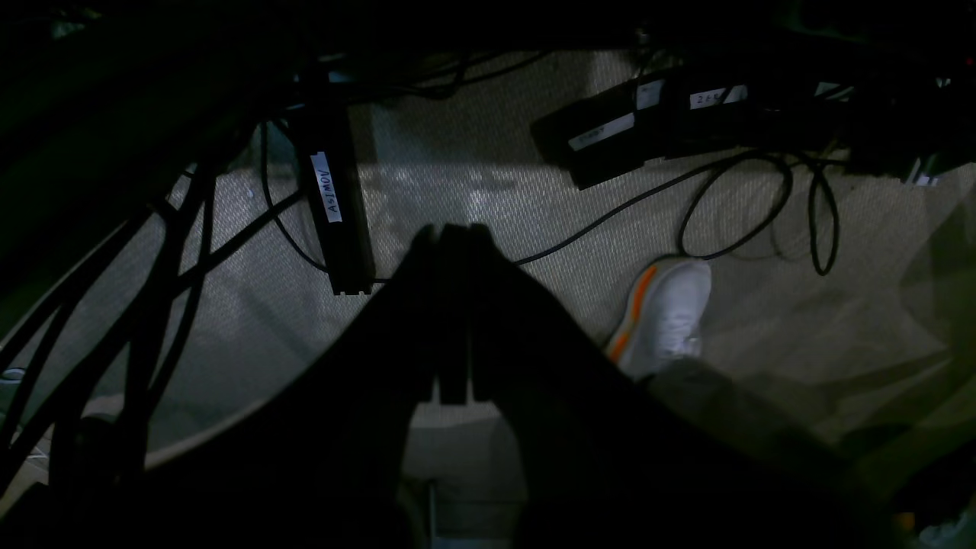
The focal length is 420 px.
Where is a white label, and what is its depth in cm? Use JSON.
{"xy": [326, 189], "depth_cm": 49.2}
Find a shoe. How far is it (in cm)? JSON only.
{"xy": [679, 283], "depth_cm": 65.1}
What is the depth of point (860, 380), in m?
0.85
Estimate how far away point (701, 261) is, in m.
0.65
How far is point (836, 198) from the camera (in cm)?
62.0
